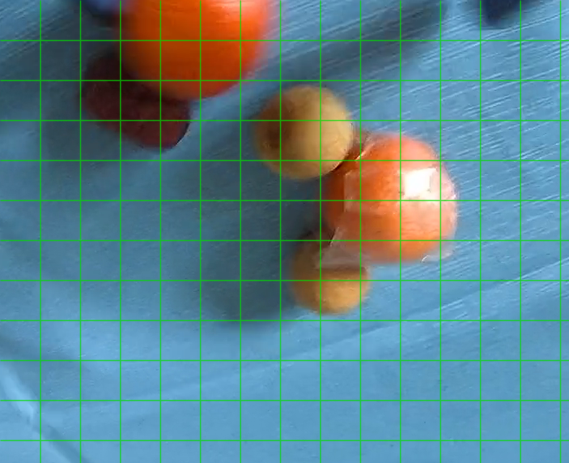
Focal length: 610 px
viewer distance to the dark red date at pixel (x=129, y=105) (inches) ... 6.1
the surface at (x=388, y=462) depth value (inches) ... 10.9
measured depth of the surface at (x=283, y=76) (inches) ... 6.5
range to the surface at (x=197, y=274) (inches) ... 8.0
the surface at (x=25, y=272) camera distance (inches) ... 8.0
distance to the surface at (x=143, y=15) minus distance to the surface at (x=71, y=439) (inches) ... -5.1
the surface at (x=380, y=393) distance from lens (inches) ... 9.6
